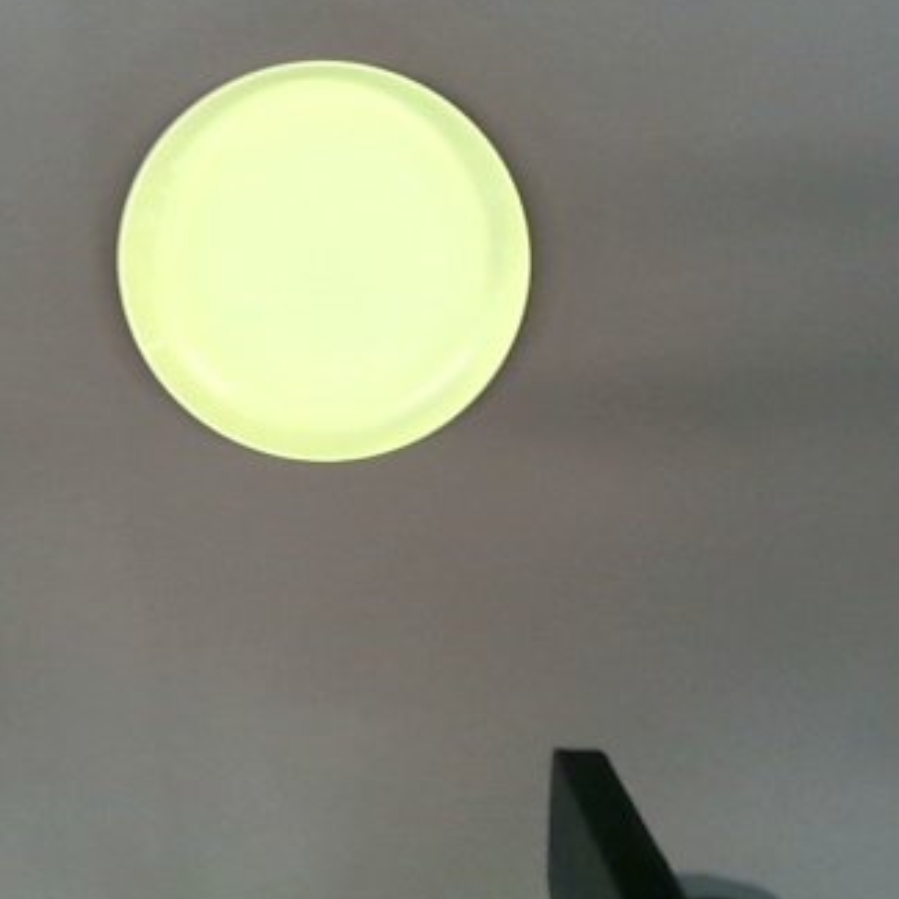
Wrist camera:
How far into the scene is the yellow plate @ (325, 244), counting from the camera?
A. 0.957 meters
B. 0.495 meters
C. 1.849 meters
B.
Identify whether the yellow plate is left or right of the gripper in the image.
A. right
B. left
A.
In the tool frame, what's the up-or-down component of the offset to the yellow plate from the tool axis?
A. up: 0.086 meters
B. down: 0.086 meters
A.
